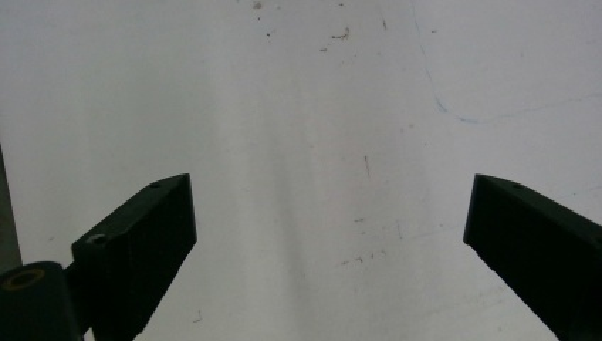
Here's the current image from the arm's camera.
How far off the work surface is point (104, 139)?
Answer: 0 millimeters.
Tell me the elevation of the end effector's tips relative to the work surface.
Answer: 105 millimeters.
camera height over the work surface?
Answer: 216 millimeters.
